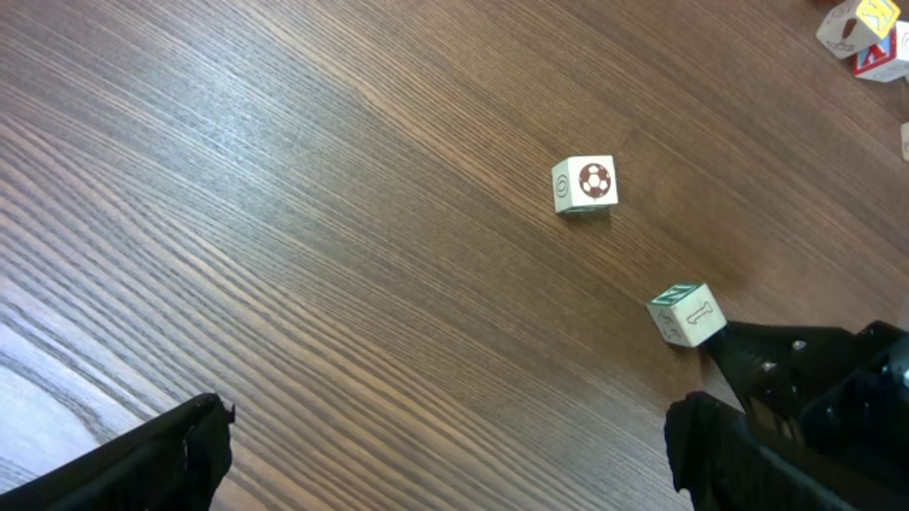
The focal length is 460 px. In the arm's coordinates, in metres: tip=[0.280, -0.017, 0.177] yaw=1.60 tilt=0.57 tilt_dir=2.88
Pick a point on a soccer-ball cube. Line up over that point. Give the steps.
Soccer-ball cube: pixel (585, 186)
Spot straight below the gripper: (396, 338)
Offset right in the image ≈ 0.110 m
Offset up in the image ≈ 0.092 m
Image right, in the arm's axes = (cos(yaw), sin(yaw)) = (cos(1.60), sin(1.60)) = (-0.029, 1.000)
Image up, in the arm's axes = (-sin(yaw), cos(yaw)) = (-1.000, -0.029)
Move = offset right × image right + offset up × image up = 0.110 × (-0.029, 1.000) + 0.092 × (-1.000, -0.029) = (-0.095, 0.107) m
New position = tip + move = (0.280, -0.017) + (-0.095, 0.107) = (0.185, 0.090) m
Distance to move = √((-0.095)² + 0.107²) = 0.143 m
Already lined up (within 0.02 m)? 0.143 ≥ 0.02, so no
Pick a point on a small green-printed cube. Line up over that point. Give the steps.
Small green-printed cube: pixel (686, 312)
Spot straight below the gripper: (396, 338)
Offset right in the image ≈ 0.178 m
Offset up in the image ≈ 0.017 m
Image right, in the arm's axes = (cos(yaw), sin(yaw)) = (cos(1.60), sin(1.60)) = (-0.029, 1.000)
Image up, in the arm's axes = (-sin(yaw), cos(yaw)) = (-1.000, -0.029)
Move = offset right × image right + offset up × image up = 0.178 × (-0.029, 1.000) + 0.017 × (-1.000, -0.029) = (-0.022, 0.178) m
New position = tip + move = (0.280, -0.017) + (-0.022, 0.178) = (0.258, 0.161) m
Distance to move = √((-0.022)² + 0.178²) = 0.179 m
Already lined up (within 0.02 m)? 0.179 ≥ 0.02, so no
